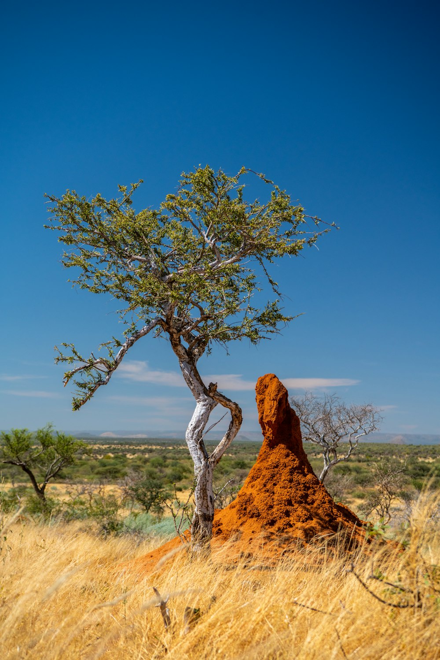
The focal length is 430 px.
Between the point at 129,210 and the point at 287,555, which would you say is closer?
the point at 287,555

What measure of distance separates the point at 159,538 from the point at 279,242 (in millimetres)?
8143

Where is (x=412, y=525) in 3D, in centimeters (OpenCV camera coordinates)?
(144, 146, 319)

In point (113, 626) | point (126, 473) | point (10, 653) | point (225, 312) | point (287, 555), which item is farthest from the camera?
point (126, 473)

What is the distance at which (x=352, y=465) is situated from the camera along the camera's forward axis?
40594 mm

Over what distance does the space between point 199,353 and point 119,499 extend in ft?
54.8

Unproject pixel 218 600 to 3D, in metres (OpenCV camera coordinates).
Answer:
(-0.01, 2.48, 3.92)

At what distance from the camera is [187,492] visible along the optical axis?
2975cm

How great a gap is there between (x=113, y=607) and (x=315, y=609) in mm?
2251

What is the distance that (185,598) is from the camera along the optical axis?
413 centimetres

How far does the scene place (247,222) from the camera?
7.96 m

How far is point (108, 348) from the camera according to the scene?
6836 mm

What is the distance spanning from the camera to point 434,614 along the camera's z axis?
2988 millimetres

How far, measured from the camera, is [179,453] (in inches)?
2552

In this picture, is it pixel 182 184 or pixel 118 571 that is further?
pixel 182 184

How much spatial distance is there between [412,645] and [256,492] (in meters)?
5.65

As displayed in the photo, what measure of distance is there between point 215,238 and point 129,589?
20.3 ft

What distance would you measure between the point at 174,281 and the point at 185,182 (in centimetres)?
234

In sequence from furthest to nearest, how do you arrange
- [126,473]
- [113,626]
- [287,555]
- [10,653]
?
[126,473] → [287,555] → [113,626] → [10,653]

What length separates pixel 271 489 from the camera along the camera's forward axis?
8.19 metres

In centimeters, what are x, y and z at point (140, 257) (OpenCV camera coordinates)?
(-162, -147, 866)

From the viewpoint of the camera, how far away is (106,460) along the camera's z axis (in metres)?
46.5

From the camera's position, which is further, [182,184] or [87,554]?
[182,184]
